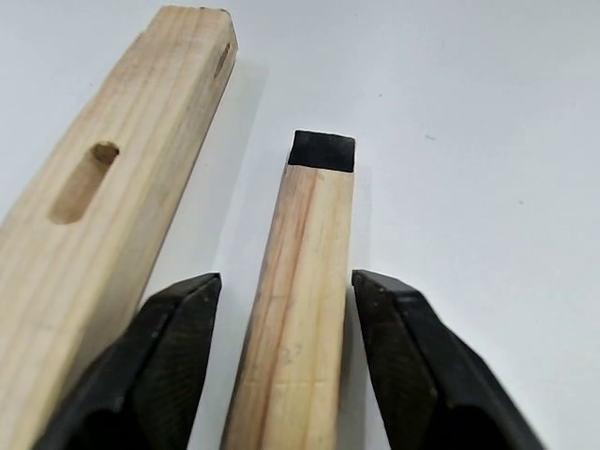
Checking: how far is the loose crossbar near <313, 206> from my camera right now?
Answer: About 9.6 cm
Guess how far pixel <277, 276> is from the lens.
Answer: About 8.7 cm
Is pixel <124, 243> further away from the camera than pixel <422, 224>? Yes or no?
Answer: No
